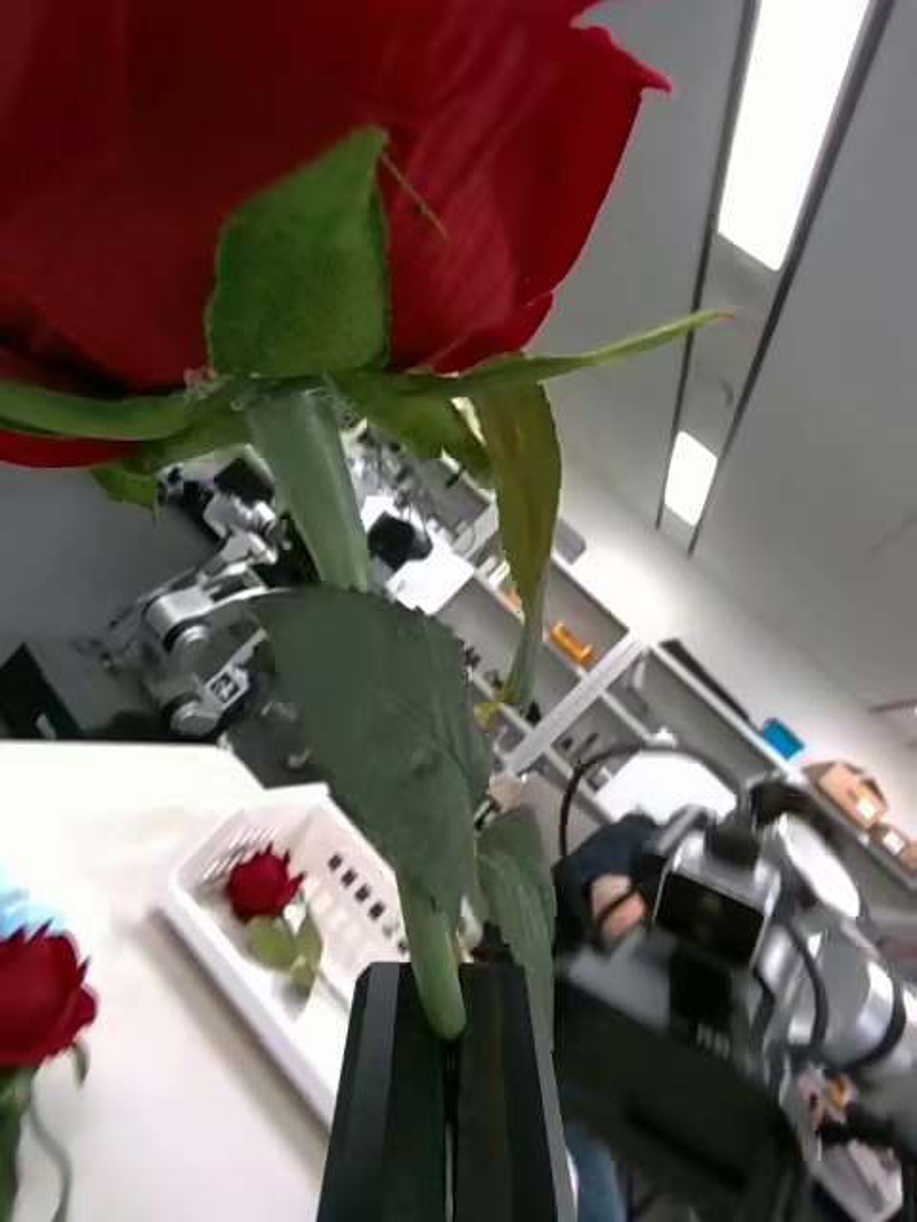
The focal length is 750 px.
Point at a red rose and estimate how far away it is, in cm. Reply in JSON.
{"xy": [42, 990], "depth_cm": 39.7}
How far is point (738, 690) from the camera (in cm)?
577.6
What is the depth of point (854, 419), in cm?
314.6
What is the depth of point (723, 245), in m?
2.896
